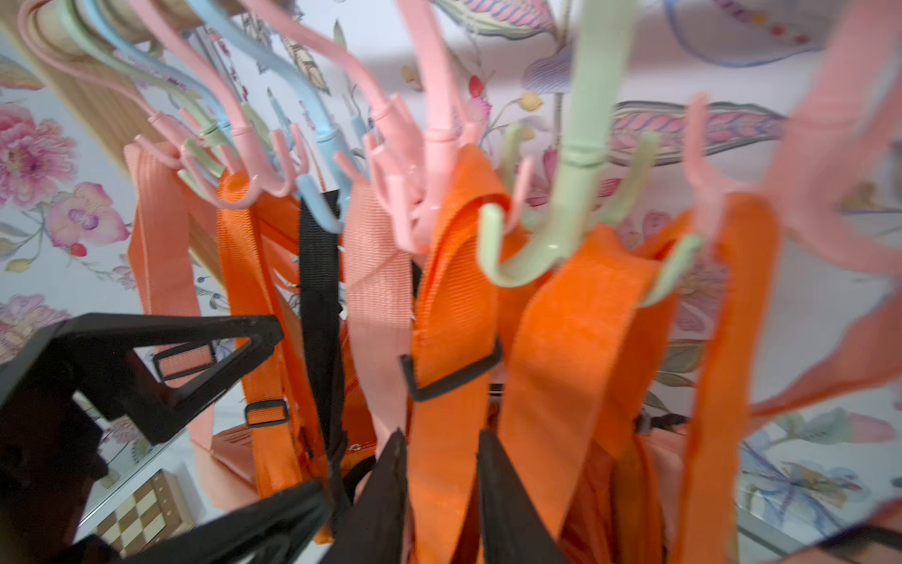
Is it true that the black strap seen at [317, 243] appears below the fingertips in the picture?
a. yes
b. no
b. no
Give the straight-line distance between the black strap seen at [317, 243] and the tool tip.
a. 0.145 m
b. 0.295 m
a. 0.145 m
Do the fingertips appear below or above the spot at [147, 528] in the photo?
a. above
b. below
a. above
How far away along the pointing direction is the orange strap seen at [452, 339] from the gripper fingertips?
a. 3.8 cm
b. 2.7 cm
a. 3.8 cm
